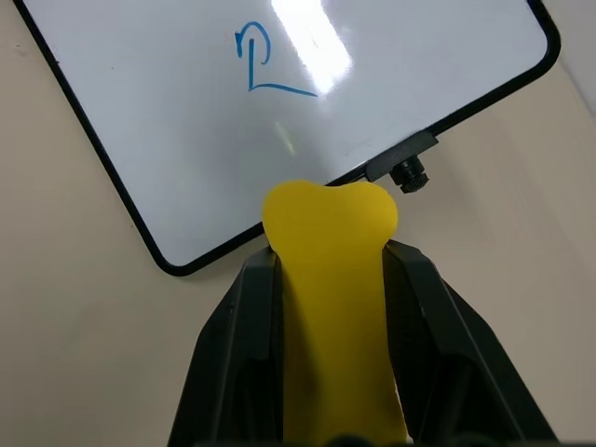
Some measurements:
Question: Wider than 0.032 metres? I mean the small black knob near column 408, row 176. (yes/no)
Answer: no

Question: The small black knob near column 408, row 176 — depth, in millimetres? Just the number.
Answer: 159

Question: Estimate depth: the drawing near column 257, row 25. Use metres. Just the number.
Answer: 0.166

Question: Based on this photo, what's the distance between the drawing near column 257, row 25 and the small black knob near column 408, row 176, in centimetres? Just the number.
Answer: 9.6

